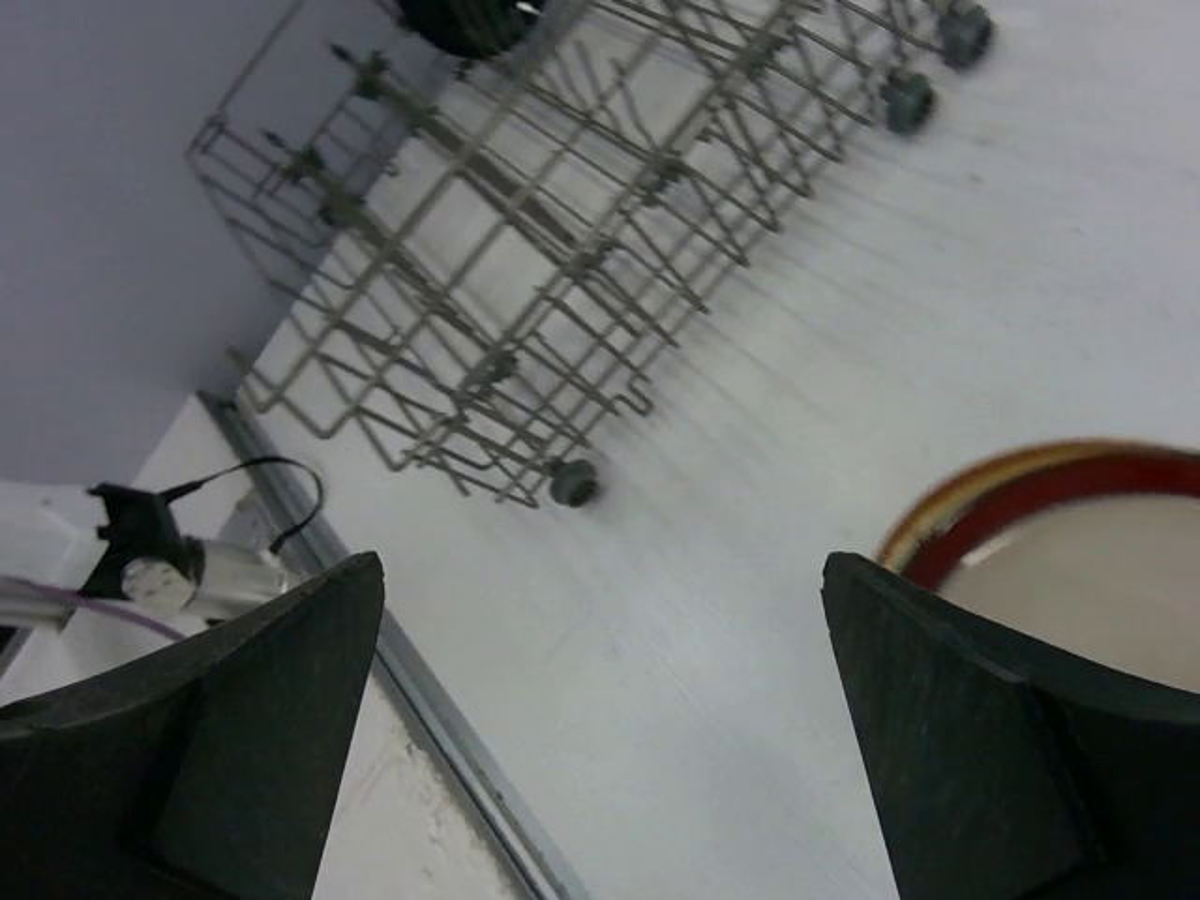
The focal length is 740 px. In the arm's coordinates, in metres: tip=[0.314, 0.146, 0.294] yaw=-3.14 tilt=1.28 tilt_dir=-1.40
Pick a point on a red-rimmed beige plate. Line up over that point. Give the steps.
Red-rimmed beige plate: at (1064, 542)
Where the gripper would land: (887, 686)
Gap right in the picture ≈ 0.093 m
Gap up in the picture ≈ 0.052 m
Picture right, in the arm's axes = (cos(yaw), sin(yaw)) = (cos(-3.14), sin(-3.14)) = (-1.000, -0.002)
Picture up, in the arm's axes = (-sin(yaw), cos(yaw)) = (0.002, -1.000)
Move = gap right × picture right + gap up × picture up = 0.093 × (-1.000, -0.002) + 0.052 × (0.002, -1.000) = (-0.093, -0.052) m
New position = tip + move = (0.314, 0.146) + (-0.093, -0.052) = (0.221, 0.094) m
Length of the move = √((-0.093)² + (-0.052)²) = 0.107 m
Already lined up (within 0.02 m)? 0.107 ≥ 0.02, so no
